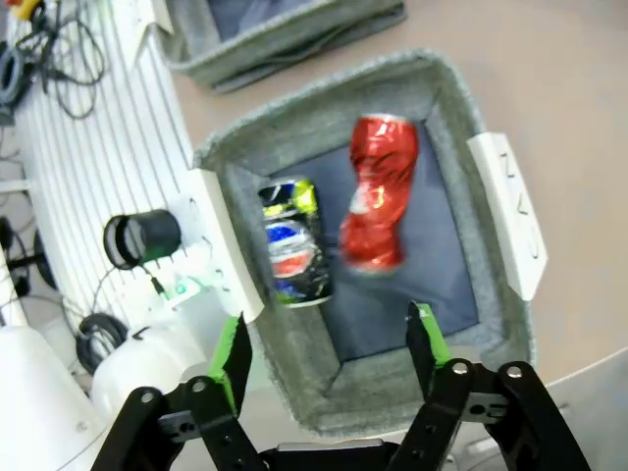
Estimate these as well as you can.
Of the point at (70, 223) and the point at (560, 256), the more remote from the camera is the point at (70, 223).
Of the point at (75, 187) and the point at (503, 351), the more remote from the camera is the point at (75, 187).
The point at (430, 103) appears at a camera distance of 29.8 centimeters.
